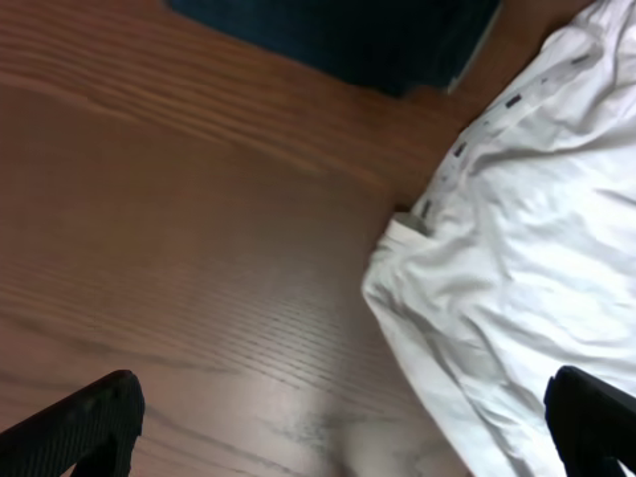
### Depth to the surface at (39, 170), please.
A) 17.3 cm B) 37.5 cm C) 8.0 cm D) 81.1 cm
B

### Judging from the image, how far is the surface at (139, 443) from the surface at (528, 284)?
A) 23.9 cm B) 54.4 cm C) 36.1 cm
C

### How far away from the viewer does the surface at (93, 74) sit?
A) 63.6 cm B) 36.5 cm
B

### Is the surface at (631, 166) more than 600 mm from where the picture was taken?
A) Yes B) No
B

